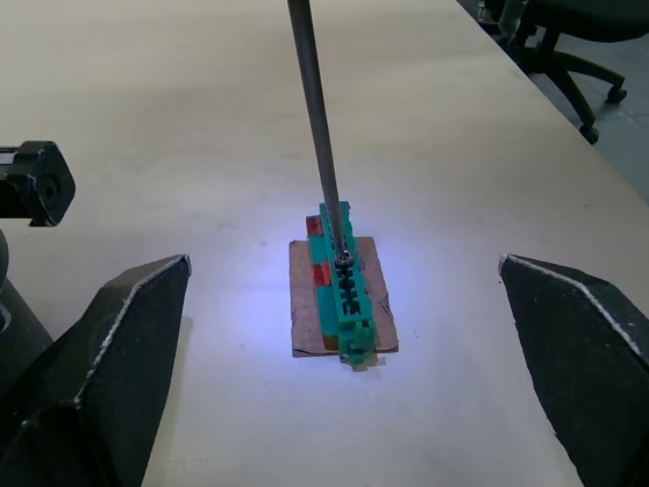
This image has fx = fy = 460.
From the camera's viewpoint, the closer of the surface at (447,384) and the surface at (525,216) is the surface at (447,384).
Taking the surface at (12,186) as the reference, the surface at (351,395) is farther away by 1.5 inches.
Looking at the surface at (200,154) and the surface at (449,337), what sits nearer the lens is the surface at (449,337).
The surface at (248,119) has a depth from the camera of 7.4 inches.
